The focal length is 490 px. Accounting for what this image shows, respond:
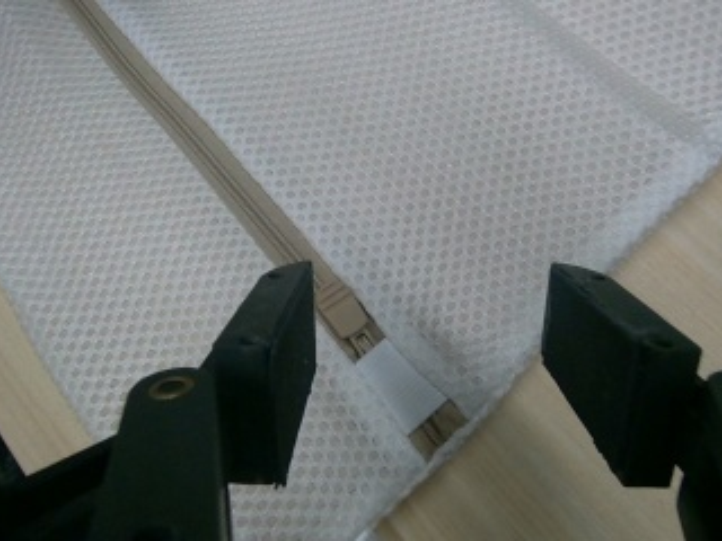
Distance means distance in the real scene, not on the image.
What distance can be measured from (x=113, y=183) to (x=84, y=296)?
3.9 cm

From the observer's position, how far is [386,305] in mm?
148

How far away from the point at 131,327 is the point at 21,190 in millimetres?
67

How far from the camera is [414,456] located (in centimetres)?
13.6

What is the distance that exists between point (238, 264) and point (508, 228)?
0.279 ft

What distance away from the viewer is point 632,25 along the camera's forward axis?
15.8 cm

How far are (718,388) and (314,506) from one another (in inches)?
4.23

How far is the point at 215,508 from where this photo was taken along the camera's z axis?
4.9 cm

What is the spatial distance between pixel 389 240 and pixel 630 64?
0.321 feet

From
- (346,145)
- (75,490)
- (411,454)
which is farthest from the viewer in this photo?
(346,145)

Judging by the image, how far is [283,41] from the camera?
0.573ft

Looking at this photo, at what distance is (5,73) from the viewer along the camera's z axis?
187 mm

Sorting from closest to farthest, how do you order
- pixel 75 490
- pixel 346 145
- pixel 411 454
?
1. pixel 75 490
2. pixel 411 454
3. pixel 346 145

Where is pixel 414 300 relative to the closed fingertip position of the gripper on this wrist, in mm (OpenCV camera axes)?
(1, 1, 35)

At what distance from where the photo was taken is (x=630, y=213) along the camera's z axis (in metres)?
0.144

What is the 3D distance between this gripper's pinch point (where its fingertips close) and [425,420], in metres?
0.043

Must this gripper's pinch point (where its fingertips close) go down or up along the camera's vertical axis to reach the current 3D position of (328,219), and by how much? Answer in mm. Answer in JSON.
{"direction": "up", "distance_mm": 25}

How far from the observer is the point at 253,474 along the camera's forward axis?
74mm

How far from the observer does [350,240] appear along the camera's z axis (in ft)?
0.504

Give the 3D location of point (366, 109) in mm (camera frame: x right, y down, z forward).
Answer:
(2, -54, 164)

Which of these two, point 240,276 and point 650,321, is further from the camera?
point 240,276

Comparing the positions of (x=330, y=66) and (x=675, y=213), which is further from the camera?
(x=330, y=66)

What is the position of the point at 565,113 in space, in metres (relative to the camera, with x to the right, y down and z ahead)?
(0.066, -0.050, 0.154)

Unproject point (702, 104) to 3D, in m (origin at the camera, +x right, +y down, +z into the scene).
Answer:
(0.107, -0.052, 0.147)

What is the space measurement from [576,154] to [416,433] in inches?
3.88

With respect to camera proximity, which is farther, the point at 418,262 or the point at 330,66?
the point at 330,66

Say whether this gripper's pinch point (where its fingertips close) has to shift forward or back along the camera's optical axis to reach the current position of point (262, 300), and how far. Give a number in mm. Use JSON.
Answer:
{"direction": "back", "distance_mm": 28}
